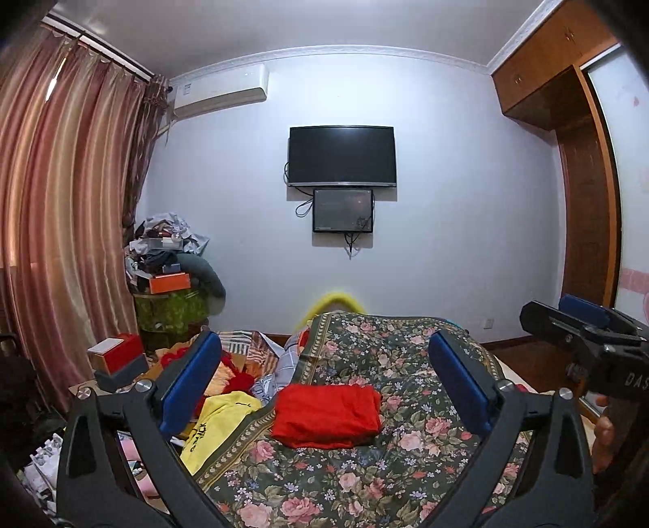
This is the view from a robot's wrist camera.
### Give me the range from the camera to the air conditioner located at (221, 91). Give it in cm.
144.5 centimetres

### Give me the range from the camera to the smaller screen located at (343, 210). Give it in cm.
157.0 centimetres

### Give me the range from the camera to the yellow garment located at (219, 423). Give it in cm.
44.2 centimetres

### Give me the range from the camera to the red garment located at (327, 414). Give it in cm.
49.7 centimetres

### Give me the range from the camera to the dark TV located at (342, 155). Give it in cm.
153.5 centimetres

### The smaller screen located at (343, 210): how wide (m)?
0.384 metres

